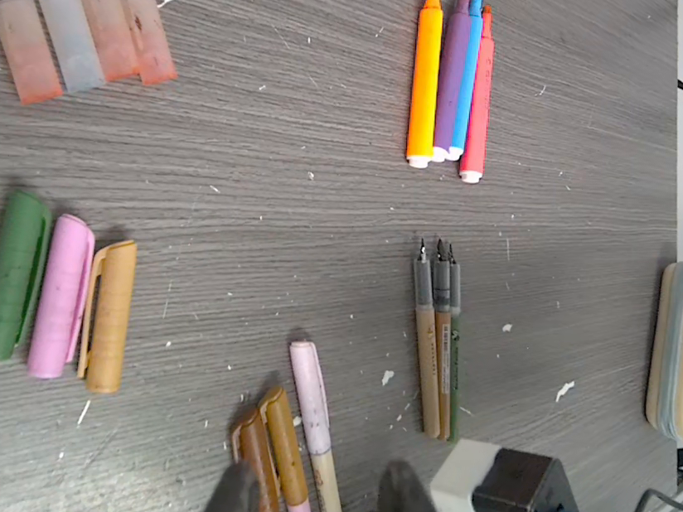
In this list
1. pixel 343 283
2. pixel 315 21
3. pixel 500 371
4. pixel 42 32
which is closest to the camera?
pixel 42 32

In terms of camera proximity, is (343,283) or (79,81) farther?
(343,283)

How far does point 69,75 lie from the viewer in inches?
8.20

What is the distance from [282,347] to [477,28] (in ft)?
0.810

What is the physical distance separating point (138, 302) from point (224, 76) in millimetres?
110

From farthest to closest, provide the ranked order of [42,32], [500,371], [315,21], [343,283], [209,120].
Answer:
[500,371], [343,283], [315,21], [209,120], [42,32]

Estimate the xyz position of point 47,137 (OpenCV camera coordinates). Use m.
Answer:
(-0.120, -0.046, 0.216)

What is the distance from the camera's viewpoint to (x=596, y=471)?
1.874 ft

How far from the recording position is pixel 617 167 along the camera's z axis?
58.4cm

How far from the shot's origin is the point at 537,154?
1.565 ft

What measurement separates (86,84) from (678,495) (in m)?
0.783

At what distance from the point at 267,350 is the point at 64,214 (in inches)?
4.90

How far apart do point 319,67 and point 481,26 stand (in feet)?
0.482

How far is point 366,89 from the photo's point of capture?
335mm

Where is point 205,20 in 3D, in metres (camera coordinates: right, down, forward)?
(-0.066, -0.109, 0.258)

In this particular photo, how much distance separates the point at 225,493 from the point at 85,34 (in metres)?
0.188

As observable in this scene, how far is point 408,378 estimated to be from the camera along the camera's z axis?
37.6cm

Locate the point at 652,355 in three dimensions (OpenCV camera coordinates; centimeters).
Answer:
(34.6, 9.8, 65.9)

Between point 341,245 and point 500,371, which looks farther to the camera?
point 500,371

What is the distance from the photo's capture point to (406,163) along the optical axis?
36.3 cm

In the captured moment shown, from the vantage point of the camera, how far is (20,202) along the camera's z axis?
0.667 ft

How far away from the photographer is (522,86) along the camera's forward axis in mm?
455

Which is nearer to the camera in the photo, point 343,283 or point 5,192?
point 5,192
